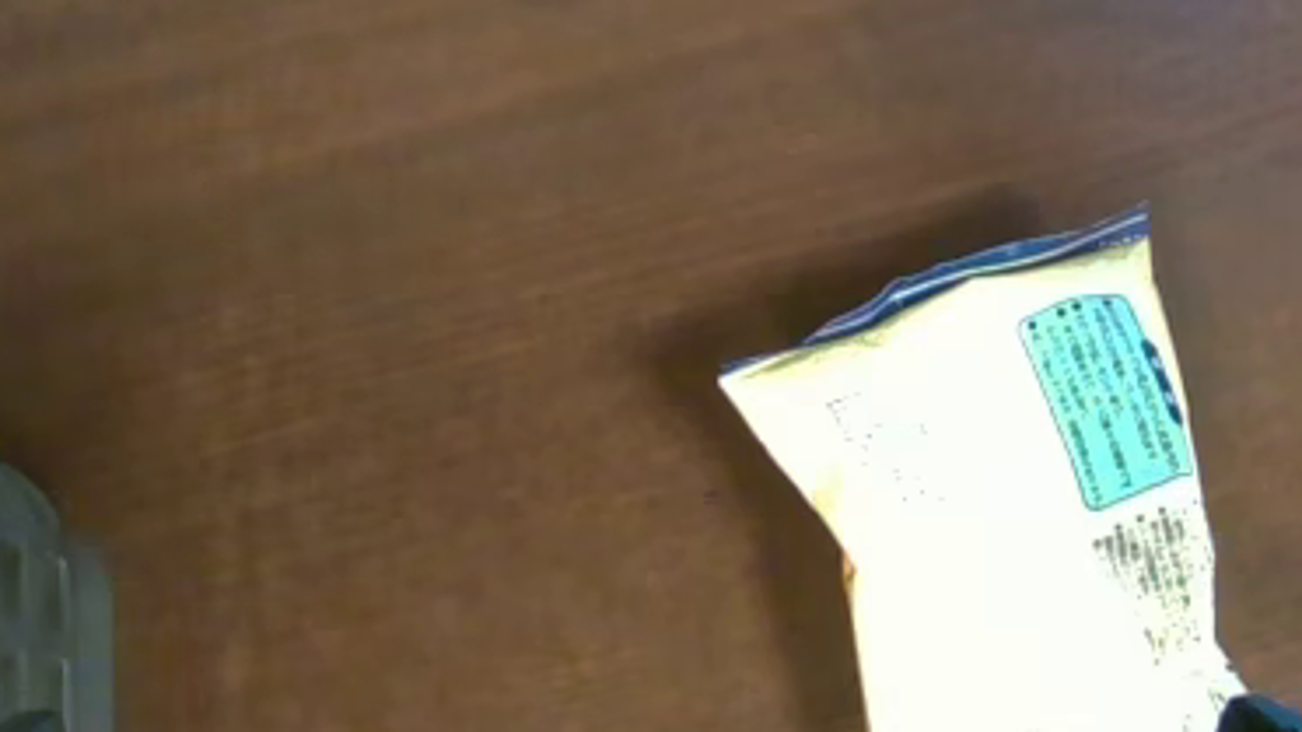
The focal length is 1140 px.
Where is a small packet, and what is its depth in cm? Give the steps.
Pixel: (971, 422)
Edges: (864, 671), (1212, 595)
Apparent span = √((1212 - 864)² + (671 - 595)²) = 356 px
Real span ≈ 9.5 cm
Depth = focal length · real span / apparent span = 1140 · 9.5 / 356 = 30.4 cm
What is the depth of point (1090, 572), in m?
0.31
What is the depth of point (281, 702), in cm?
36.7
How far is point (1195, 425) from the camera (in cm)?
35.4
